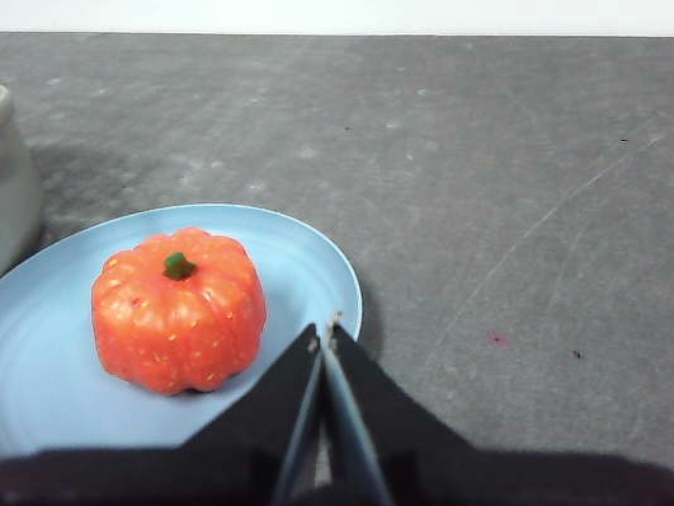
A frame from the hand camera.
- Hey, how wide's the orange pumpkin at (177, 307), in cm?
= 7.4
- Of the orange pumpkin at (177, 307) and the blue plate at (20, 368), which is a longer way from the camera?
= blue plate
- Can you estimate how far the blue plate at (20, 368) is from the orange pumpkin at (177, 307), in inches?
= 4.2
